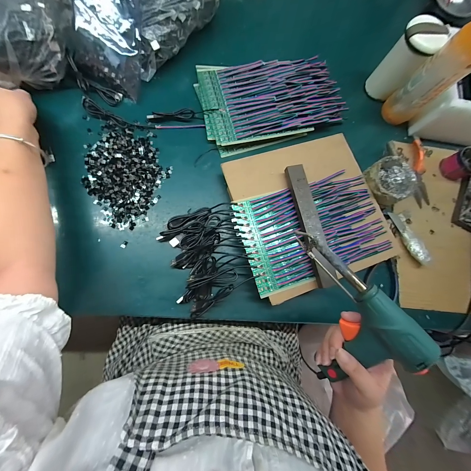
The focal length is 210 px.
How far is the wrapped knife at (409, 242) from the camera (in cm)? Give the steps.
Opposite edges: (390, 212), (427, 264)
Actual size parallel to the image plane: about 12.5 cm
Size in the image = sqrt((427 - 390)^2 + (264 - 212)^2) = 64 px
Distance from the camera = focal length * actual size / size in the image = 210 * 12.5 / 64 = 41.0 cm
